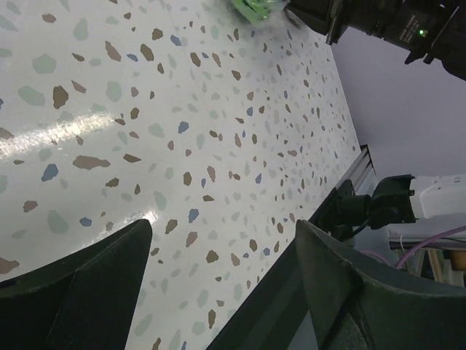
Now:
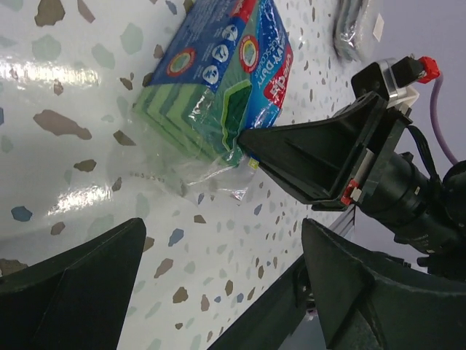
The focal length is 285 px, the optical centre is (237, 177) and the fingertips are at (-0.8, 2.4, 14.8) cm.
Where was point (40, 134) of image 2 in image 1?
[80, 171]
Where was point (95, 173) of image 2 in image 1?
[120, 185]
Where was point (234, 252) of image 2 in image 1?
[248, 217]
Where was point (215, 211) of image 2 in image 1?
[219, 189]
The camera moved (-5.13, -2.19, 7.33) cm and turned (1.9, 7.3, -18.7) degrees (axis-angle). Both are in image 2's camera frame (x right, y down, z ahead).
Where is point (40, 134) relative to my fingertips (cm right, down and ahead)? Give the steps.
Match in image 1: (80, 171)
Lens distortion: small, but there's too little parallax to triangulate reliably
Estimated depth ≈ 15.0 cm
Right of the camera = (x − centre x) × depth ÷ focal length = (40 − 237) × 15.0 ÷ 285 = -10.4 cm
Down from the camera = (y − centre y) × depth ÷ focal length = (134 − 177) × 15.0 ÷ 285 = -2.3 cm
From the fingertips = (right, down, depth) − fingertips = (-10.4, -2.3, 15.0) − (-0.8, 2.4, 14.8) = (-9.6, -4.7, 0.2) cm
Between the fingers? no
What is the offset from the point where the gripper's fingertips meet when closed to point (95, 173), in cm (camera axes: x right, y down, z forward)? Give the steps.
Match in image 1: (120, 185)
Lens distortion: small
With the camera's turn undone = (120, 185) rotated by (-1.9, -7.3, 18.7) degrees = (78, 149)
Disparity in y = 149 − 173 = -24 px
Pixels from centre = 149 − 177 = -28 px
Depth = (focal length × move down − pixels from centre × move ahead) ÷ disparity = (285 × (-2.19) − (-28) × 7.33) ÷ (-24) = (-624.15 − (-205.24)) ÷ (-24) = -418.91 ÷ (-24) = 17.5 cm
Right of the camera = (x − centre x) × depth ÷ focal length = (95 − 237) × 17.5 ÷ 285 = -8.7 cm
Down from the camera = (y − centre y) × depth ÷ focal length = (173 − 177) × 17.5 ÷ 285 = -0.2 cm
From the fingertips = (right, down, depth) − fingertips = (-8.7, -0.2, 17.5) − (-0.8, 2.4, 14.8) = (-7.9, -2.6, 2.7) cm
Between the fingers? no
